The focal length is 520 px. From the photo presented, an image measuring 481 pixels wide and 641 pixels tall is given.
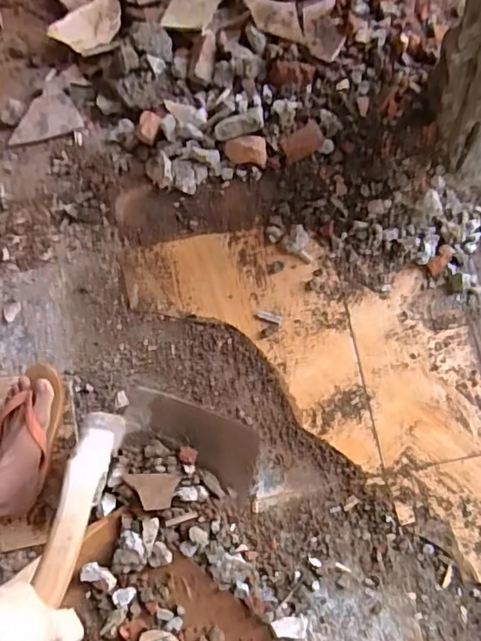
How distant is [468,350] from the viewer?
85.1cm

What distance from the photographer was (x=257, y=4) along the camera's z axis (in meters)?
1.023

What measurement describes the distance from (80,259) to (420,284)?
24.35 inches

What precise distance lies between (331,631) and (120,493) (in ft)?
1.310

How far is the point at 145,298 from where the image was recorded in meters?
0.963

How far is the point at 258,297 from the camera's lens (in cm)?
93.5

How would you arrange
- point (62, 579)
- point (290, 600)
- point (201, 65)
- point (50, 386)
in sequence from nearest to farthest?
point (62, 579) < point (290, 600) < point (50, 386) < point (201, 65)

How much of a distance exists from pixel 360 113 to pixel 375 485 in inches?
25.40

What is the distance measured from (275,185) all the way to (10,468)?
652 millimetres

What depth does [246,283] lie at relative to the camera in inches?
37.36

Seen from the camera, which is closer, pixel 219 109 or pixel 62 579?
pixel 62 579

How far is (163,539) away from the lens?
31.24 inches

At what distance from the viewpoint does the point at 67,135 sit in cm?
110.4

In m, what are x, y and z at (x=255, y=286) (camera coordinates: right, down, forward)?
(0.030, -0.055, 0.942)

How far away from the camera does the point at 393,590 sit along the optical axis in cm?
73.7

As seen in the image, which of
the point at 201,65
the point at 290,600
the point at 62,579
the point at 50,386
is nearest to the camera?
the point at 62,579

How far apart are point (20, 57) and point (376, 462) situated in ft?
3.427

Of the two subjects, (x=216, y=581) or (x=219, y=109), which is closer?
(x=216, y=581)

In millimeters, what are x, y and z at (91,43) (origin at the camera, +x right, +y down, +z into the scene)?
(-277, -518, 1137)

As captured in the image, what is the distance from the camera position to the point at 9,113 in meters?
1.116

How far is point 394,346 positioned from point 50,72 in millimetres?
852

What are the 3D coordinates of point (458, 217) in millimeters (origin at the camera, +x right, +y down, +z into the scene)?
(381, -176, 906)

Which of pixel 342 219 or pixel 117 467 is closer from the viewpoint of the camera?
pixel 117 467
